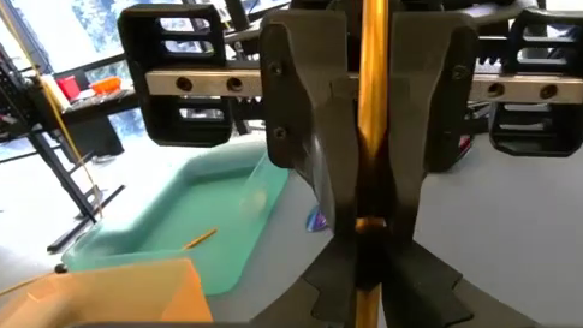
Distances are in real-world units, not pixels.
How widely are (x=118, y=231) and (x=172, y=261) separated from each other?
0.20 metres

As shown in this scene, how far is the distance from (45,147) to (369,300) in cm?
283.3

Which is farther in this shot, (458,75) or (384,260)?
(458,75)

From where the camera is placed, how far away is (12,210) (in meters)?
3.43

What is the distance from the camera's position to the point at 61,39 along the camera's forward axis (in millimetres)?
3337

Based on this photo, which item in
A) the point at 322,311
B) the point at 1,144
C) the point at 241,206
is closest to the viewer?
the point at 322,311

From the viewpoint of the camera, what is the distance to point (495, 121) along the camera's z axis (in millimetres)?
160

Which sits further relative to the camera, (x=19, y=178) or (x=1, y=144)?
(x=19, y=178)

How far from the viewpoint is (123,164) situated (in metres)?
3.46

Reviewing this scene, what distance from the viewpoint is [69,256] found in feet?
1.38

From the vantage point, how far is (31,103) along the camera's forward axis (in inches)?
79.81

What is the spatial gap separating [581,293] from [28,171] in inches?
166.24

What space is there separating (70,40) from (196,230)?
11.328 feet

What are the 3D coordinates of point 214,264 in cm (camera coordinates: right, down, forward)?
(-7.0, 9.3, 36.4)

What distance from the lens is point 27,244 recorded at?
9.099ft

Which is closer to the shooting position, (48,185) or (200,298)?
(200,298)

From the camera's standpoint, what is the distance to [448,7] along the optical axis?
35.00 inches

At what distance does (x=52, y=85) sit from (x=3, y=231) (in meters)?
1.64

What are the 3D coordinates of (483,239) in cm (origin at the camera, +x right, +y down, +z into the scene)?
(17.3, 6.8, 33.3)

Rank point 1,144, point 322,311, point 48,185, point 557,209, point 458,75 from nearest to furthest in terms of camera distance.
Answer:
point 322,311, point 458,75, point 557,209, point 1,144, point 48,185

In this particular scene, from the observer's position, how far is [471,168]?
1.412 ft

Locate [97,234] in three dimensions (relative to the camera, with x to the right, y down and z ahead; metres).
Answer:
(-0.227, 0.084, 0.478)

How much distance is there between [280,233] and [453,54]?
1.129 ft
